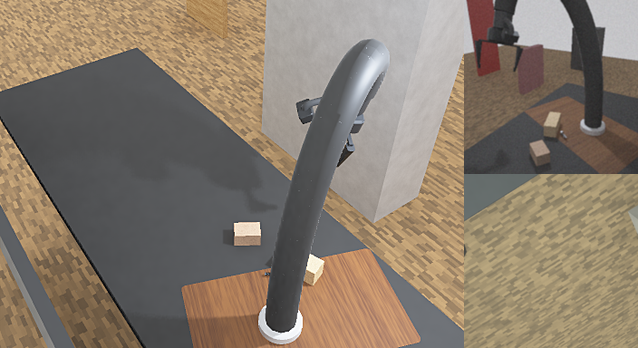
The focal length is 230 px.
I need the actual distance from pixel column 586, row 263 to pixel column 525, row 234, not the on-screen one. Measure in m. Number only. 0.46
pixel column 557, row 206 further from lens than pixel column 574, row 280
Yes or no? No.
Tell me how far into the scene pixel column 572, row 302 sits, measured from the camera. Measure in m. Number only. 1.67
Tell me the distance between the camera and pixel column 525, row 234. Measure in m. Number only. 1.28
Tell me which of pixel column 586, row 263 and pixel column 596, row 310 sits nearer to the lens. pixel column 586, row 263
Please give distance of pixel column 572, row 302 from pixel column 596, row 310. Measure in m. Number only. 0.23
is the camera less than 2 m away from pixel column 476, row 262
Yes or no? Yes.
Find the real distance, not the image one, between pixel column 476, row 262 and pixel column 574, row 280. Measure in m. Number only. 0.63
